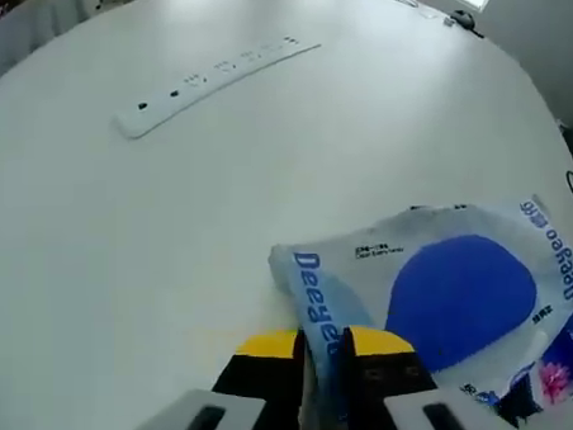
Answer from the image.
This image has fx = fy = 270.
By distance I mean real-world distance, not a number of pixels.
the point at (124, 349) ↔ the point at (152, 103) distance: 8 in
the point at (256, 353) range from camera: 4 in
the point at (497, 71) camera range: 21 in
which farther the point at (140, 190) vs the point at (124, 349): the point at (140, 190)
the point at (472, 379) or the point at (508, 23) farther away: the point at (508, 23)
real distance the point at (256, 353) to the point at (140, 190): 5 in
